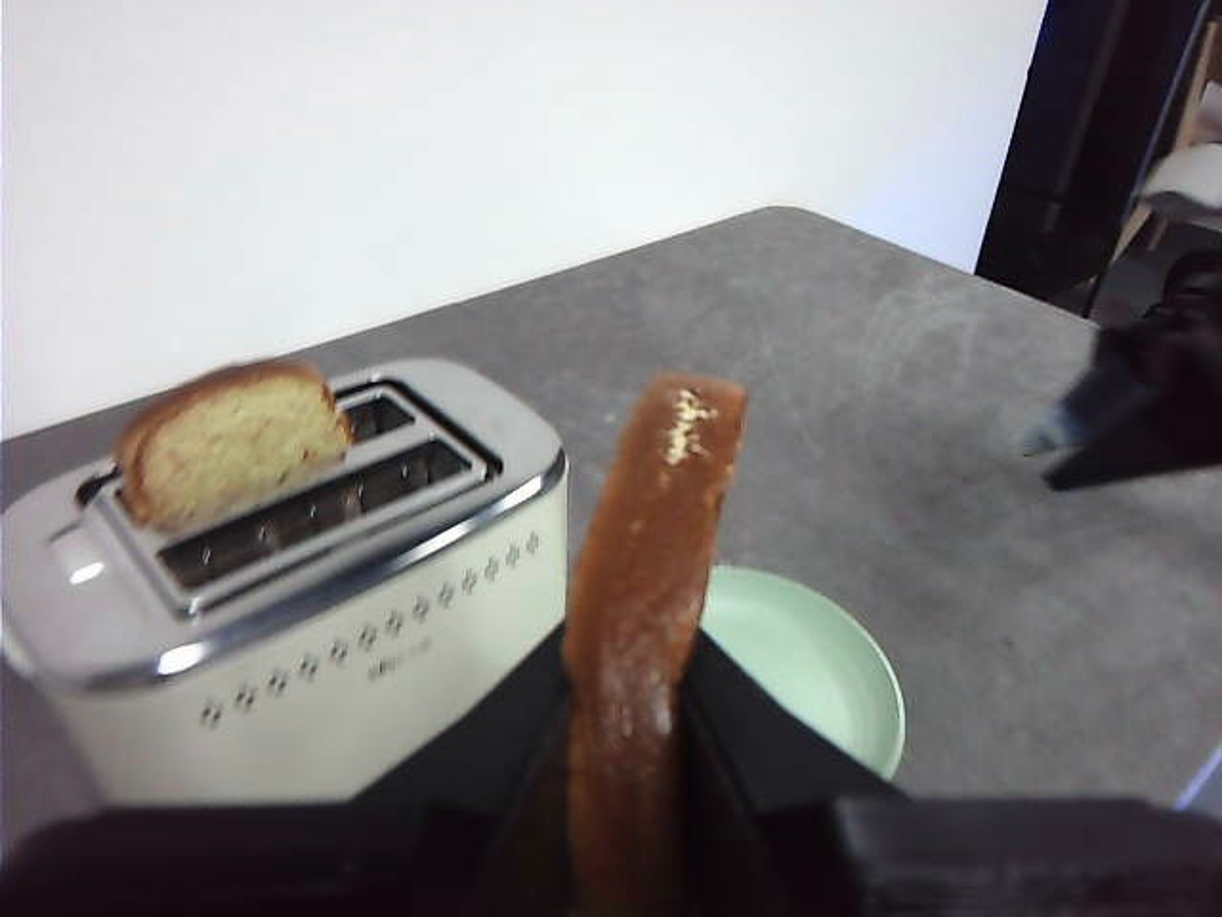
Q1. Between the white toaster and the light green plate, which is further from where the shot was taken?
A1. The light green plate.

